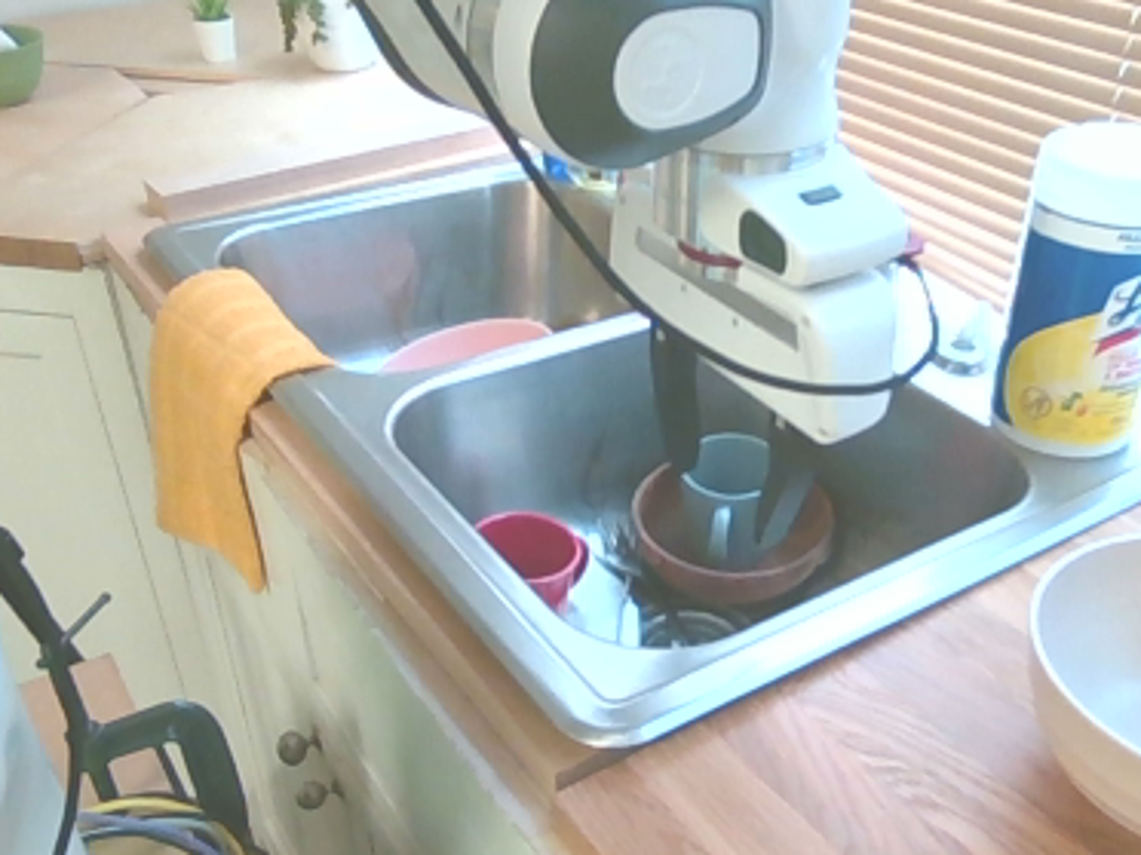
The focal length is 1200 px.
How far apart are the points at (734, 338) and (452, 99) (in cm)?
17.7
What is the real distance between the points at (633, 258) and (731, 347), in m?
0.094
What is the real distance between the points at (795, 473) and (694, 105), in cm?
21.7
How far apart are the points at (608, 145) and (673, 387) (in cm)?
23.2
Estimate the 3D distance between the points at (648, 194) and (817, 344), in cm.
15.0
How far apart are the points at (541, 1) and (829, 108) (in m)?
0.154
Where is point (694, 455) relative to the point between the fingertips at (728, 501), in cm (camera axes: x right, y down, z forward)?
-1.8, -2.8, 2.4
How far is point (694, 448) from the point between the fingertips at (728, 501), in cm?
4.2
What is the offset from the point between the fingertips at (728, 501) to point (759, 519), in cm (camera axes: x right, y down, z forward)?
1.2, 1.1, -4.5
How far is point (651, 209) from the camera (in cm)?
62.7
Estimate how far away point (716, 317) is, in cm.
60.8
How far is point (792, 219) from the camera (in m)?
0.523
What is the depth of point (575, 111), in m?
0.452
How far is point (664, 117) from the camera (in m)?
0.463
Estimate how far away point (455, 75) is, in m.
0.498
